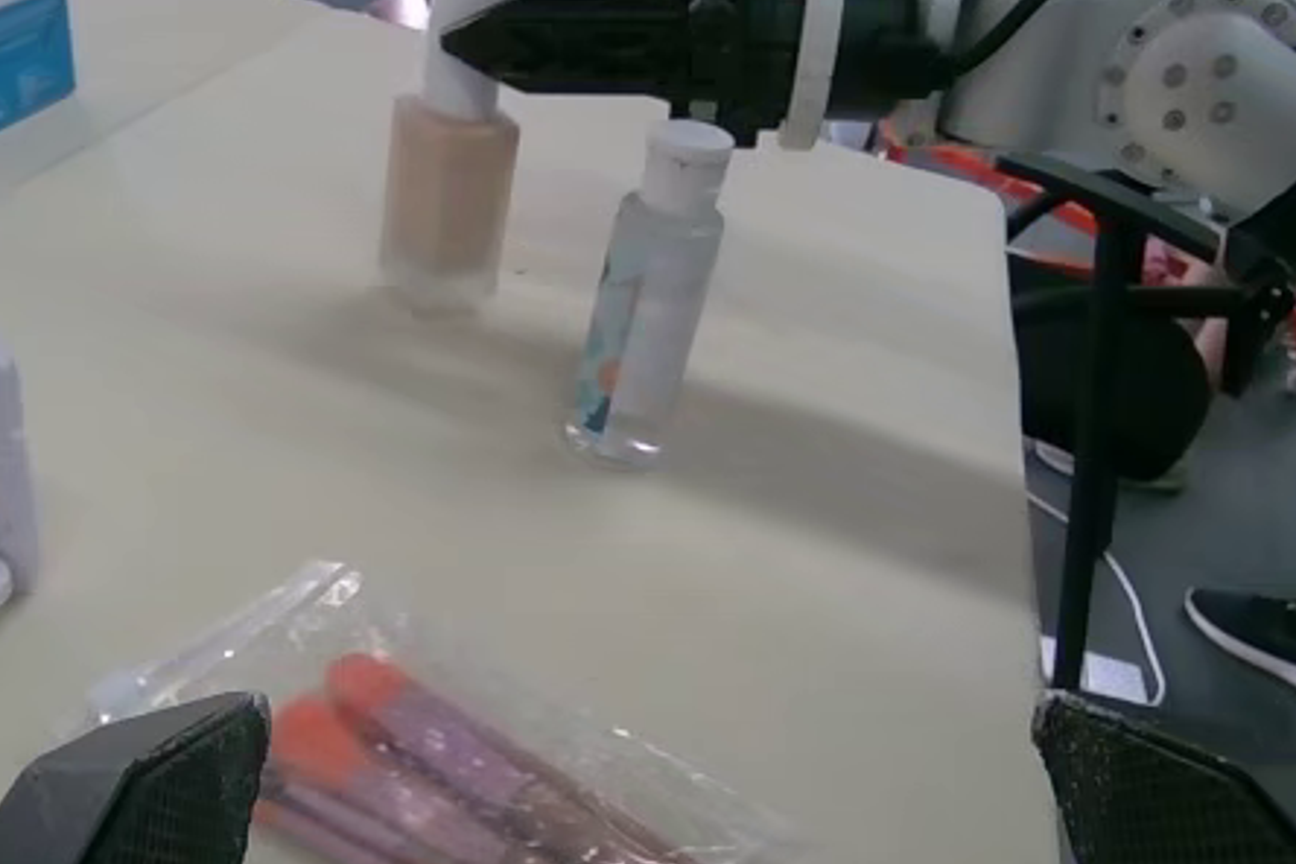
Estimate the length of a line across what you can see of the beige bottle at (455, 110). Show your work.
Physical size: about 3.7 cm
Edge pixels: (395, 105), (505, 115)
Apparent size = sqrt((505 - 395)^2 + (115 - 105)^2) = 110 px
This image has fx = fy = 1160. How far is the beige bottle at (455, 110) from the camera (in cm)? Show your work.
Depth = focal length * physical size / apparent size = 1160 * 3.7 / 110 = 39.0 cm
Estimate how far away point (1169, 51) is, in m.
0.313
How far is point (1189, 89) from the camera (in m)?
0.316
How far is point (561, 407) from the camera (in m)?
0.386
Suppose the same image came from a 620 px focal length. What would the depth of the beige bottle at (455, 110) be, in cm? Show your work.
Depth = focal length * physical size / apparent size = 620 * 3.7 / 110 = 20.9 cm
